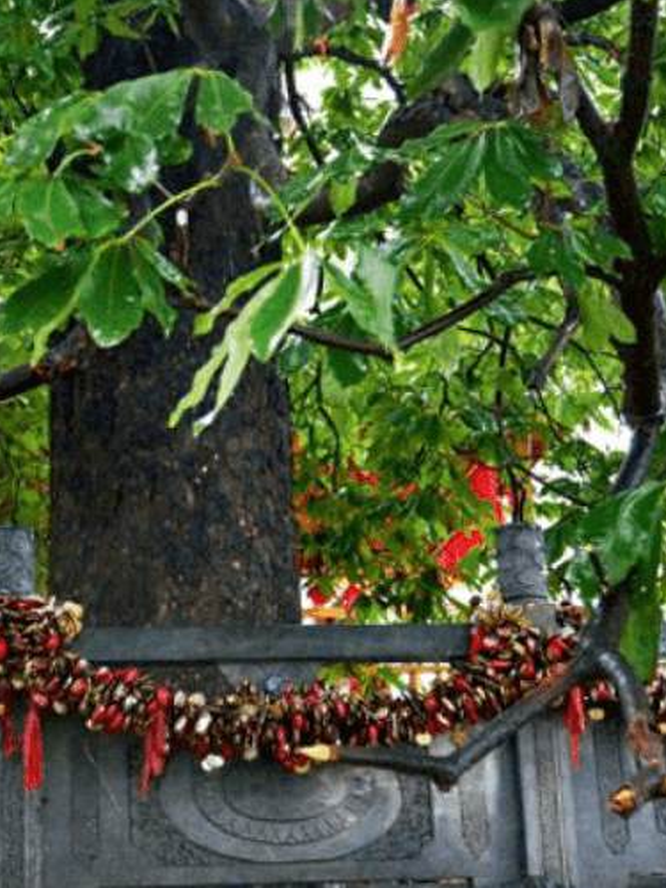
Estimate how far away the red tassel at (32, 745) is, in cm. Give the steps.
Endpoints: (31, 699), (33, 792)
Actual span ~ 33.5 cm
Apparent span = sqrt((33 - 31)**2 + (792 - 699)**2) = 93 px
Focal length ~ 1670 px
Distance from the camera = focal length * actual span / apparent span = 1670 * 33.5 / 93 = 601.6 cm
